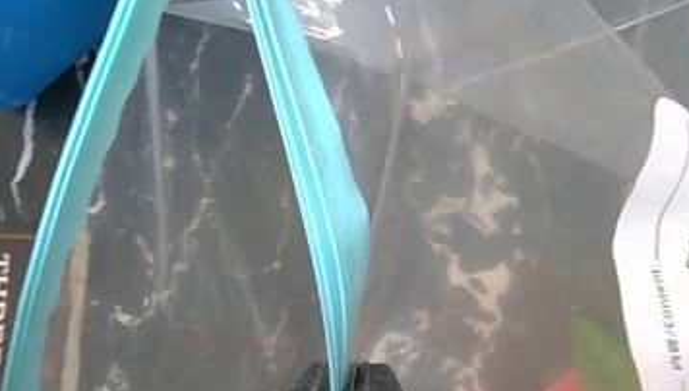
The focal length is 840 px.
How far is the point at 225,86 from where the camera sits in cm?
41.8

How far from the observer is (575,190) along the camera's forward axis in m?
0.305

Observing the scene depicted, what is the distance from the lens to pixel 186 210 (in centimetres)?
41.8

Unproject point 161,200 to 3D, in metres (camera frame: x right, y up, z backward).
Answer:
(-0.090, -0.003, -0.424)

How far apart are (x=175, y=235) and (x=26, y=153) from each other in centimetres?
10.7

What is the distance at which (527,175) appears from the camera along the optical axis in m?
0.306

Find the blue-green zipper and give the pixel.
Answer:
[310, 103]

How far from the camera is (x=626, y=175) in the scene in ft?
0.999

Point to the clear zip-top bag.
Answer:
[571,196]

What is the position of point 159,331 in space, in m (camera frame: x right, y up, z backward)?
(-0.091, -0.068, -0.415)

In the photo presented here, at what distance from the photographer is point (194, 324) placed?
0.407 metres

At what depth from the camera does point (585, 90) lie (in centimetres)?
31.0

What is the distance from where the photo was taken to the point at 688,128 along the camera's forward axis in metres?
0.314
